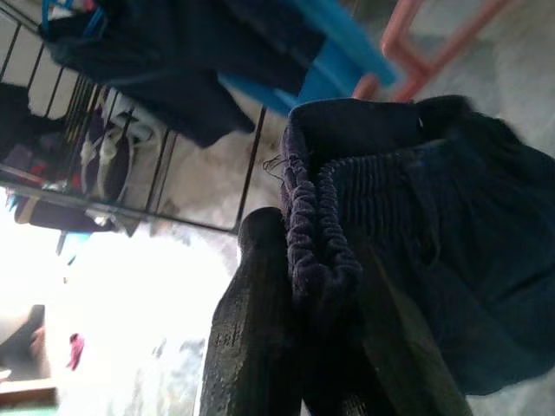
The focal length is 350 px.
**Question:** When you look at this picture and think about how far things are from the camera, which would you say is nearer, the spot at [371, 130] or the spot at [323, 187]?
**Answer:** the spot at [323, 187]

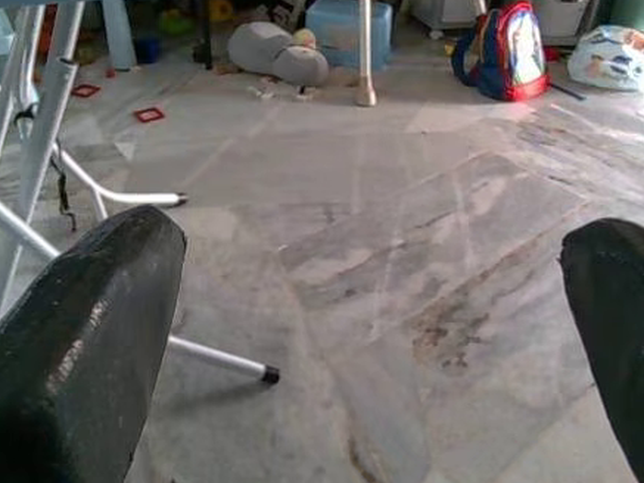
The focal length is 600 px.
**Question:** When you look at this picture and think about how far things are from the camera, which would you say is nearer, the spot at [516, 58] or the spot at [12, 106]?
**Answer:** the spot at [12, 106]

